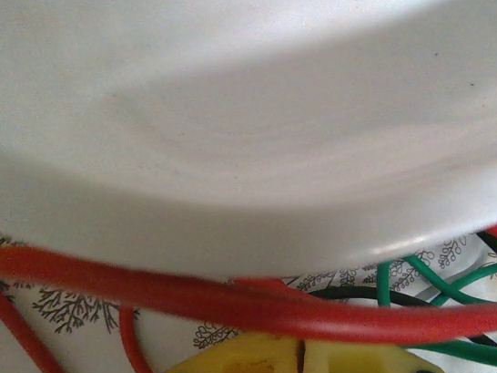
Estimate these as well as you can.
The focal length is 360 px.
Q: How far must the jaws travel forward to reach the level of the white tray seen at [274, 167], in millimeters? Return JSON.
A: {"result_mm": 22}
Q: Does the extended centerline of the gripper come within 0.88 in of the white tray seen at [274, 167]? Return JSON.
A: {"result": false}
